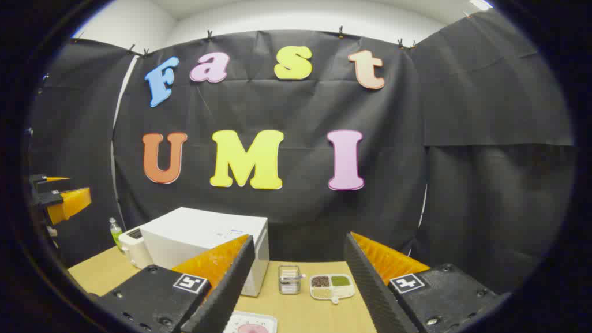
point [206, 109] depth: 823 mm.
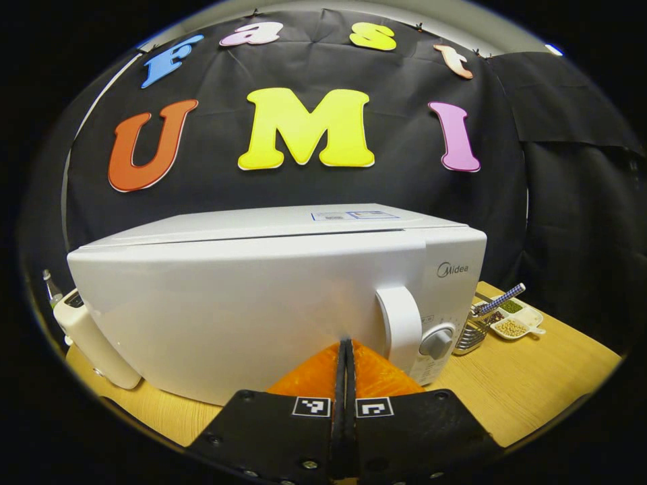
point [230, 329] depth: 122 mm.
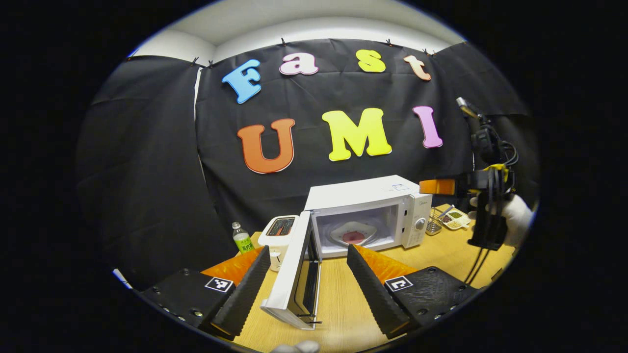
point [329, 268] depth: 437 mm.
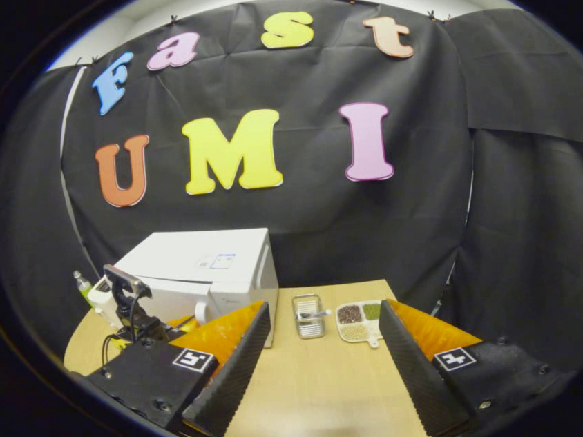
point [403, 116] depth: 617 mm.
